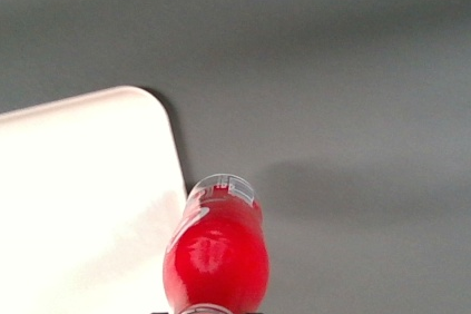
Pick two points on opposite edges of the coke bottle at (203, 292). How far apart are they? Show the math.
Physical size ≈ 4.1 cm
Opposite edges: (166, 292), (264, 292)
Size in the image = 264 - 166 = 98 px
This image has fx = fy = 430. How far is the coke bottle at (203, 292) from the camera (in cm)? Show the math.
Depth = focal length · physical size / size in the image = 430 · 4.1 / 98 = 18.0 cm
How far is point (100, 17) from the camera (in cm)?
35.9
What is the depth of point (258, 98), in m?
0.369
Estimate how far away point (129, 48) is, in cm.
36.4
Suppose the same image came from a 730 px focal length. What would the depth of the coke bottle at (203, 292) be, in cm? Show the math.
Depth = focal length · physical size / size in the image = 730 · 4.1 / 98 = 30.5 cm
